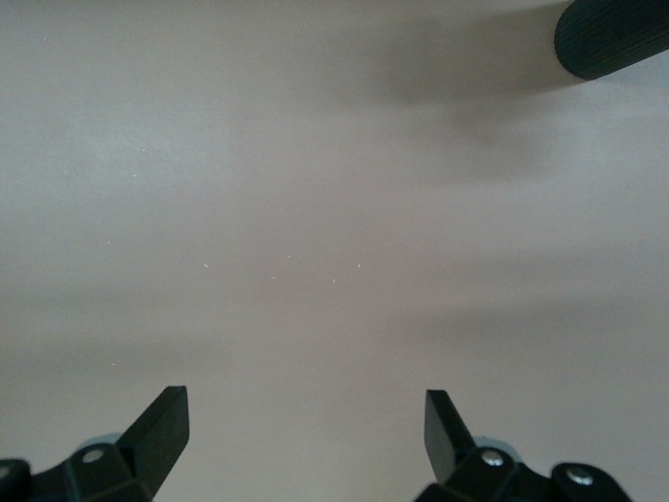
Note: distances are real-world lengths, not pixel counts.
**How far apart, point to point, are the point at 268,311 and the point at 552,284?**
Approximately 37.9cm

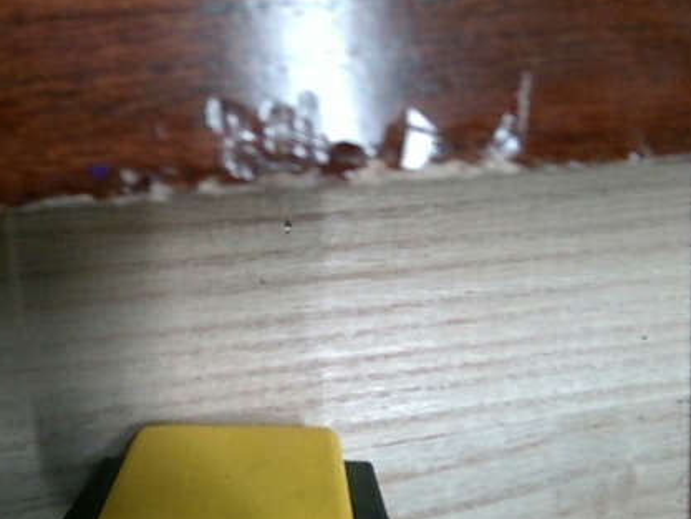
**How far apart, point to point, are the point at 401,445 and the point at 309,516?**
Approximately 6.0cm

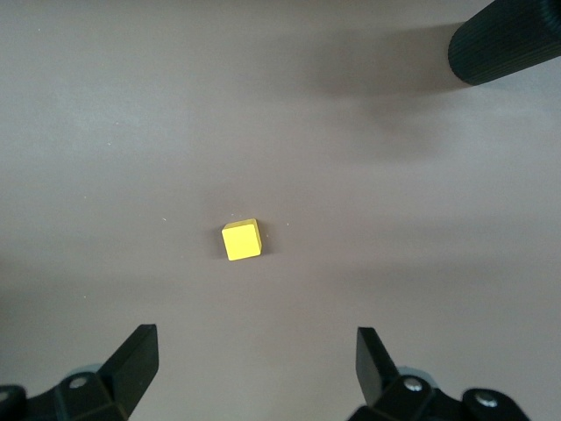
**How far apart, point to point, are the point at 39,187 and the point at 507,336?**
Approximately 83.2cm

